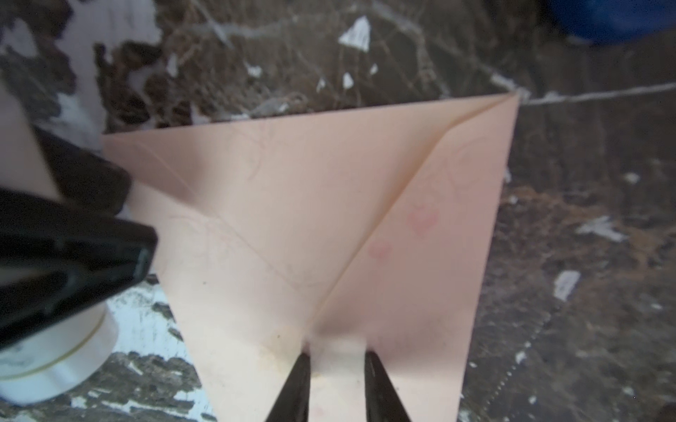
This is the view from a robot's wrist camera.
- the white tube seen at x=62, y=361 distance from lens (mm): 62
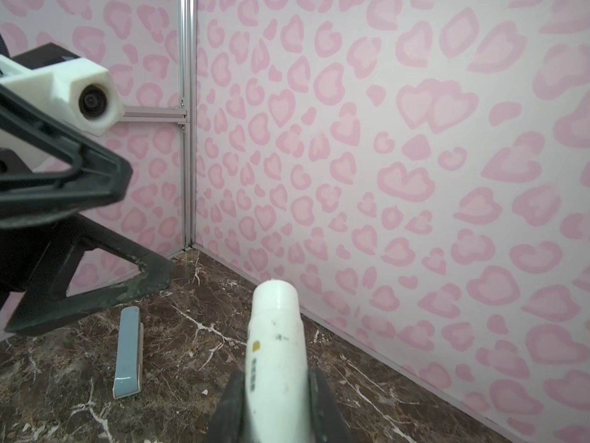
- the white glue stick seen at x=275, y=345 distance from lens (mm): 92
